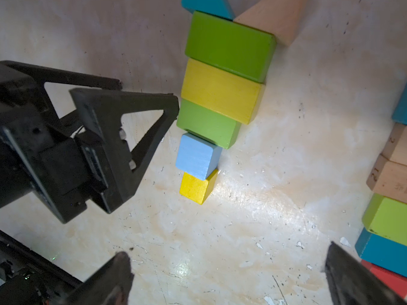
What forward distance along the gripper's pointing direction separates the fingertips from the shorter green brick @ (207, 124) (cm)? 9.4
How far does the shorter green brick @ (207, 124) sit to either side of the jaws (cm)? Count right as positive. -1.9
